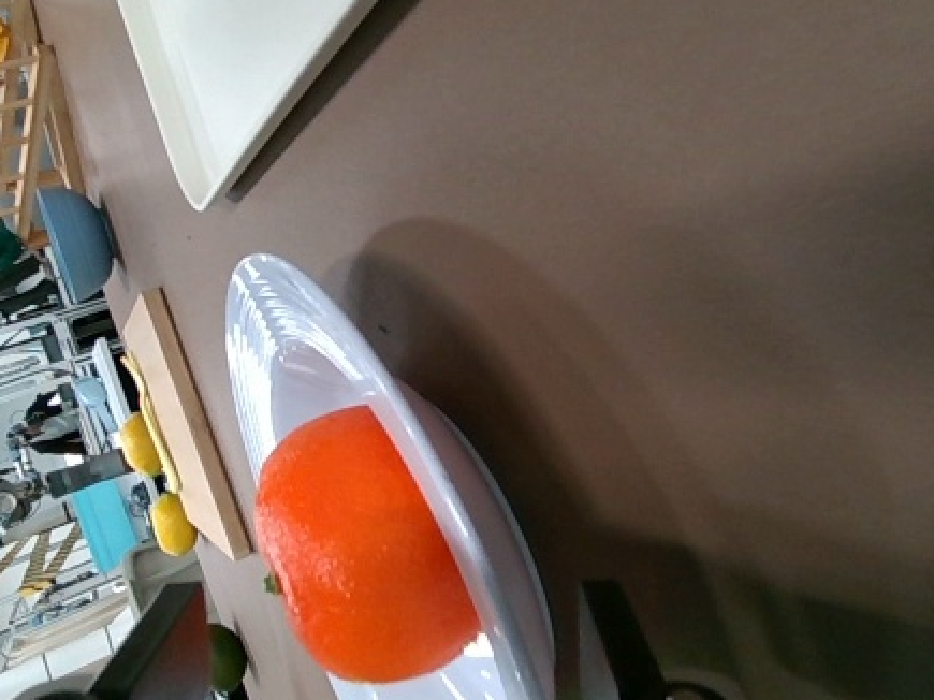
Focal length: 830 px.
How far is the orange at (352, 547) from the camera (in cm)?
21.7
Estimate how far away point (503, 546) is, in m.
0.209
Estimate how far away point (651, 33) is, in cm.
13.0
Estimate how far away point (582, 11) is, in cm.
14.2
